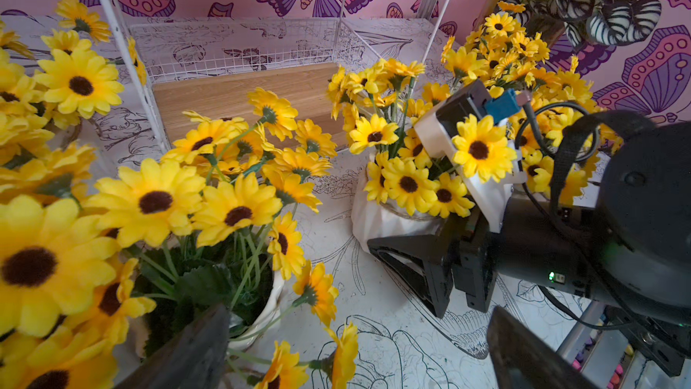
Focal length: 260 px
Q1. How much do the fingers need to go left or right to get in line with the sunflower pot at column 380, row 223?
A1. 1.8 centimetres right

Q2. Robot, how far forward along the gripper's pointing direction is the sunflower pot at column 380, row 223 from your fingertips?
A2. 11.2 centimetres

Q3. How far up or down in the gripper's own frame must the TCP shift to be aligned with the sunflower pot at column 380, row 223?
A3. 4.3 centimetres down

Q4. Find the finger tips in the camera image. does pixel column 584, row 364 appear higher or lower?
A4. lower

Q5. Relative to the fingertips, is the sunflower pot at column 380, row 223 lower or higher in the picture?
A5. higher

